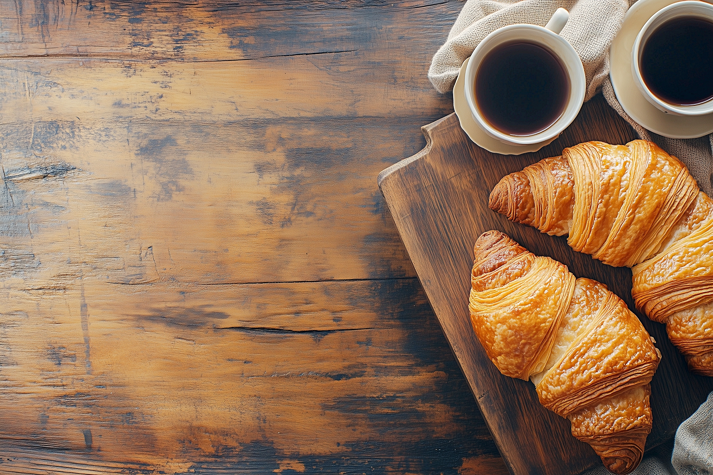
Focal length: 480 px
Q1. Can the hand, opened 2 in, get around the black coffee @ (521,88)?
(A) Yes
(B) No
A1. B

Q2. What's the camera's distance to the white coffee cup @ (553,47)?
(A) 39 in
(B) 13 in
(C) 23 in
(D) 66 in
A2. B

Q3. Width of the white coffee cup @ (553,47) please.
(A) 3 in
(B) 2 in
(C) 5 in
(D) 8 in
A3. A

